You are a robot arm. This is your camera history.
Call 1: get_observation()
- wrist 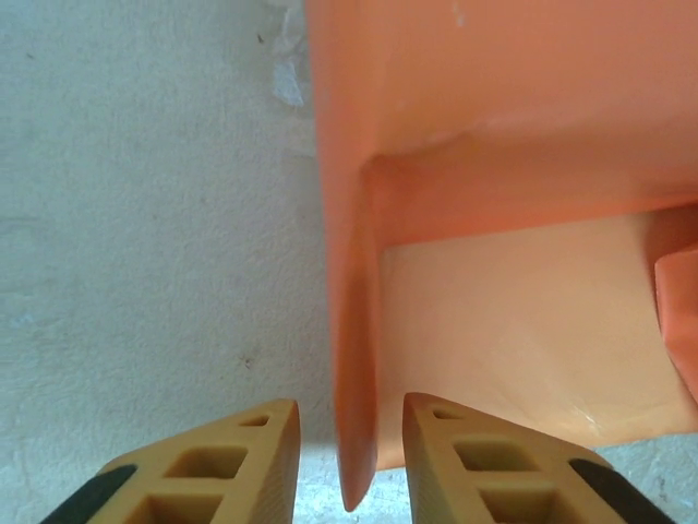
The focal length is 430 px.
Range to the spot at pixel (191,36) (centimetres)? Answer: About 10.7 centimeters from the camera.
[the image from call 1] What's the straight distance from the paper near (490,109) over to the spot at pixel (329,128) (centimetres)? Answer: About 4.1 centimeters, straight-line.
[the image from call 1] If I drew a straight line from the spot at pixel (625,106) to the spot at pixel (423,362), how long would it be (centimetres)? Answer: Somewhere around 8.4 centimeters.
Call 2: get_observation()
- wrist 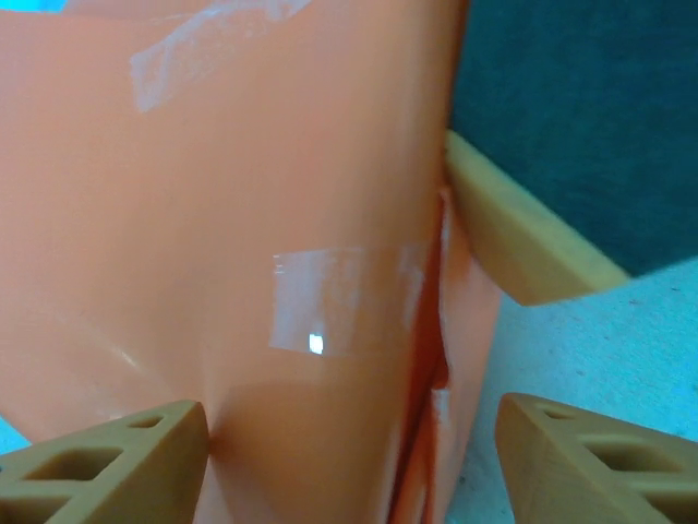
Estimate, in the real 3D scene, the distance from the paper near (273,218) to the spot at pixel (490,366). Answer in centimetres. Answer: The distance is about 8.8 centimeters.
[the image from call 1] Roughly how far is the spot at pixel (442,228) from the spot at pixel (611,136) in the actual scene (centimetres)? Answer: Best guess: 4.8 centimeters.
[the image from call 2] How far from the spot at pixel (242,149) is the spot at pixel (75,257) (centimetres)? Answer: It comes to 6.6 centimeters.
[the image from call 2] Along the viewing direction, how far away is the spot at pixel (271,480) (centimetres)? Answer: Depth: 8.3 centimeters.
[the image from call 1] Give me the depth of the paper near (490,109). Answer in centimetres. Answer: Roughly 10.7 centimeters from the viewpoint.
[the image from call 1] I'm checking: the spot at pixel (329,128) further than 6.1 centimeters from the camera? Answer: yep
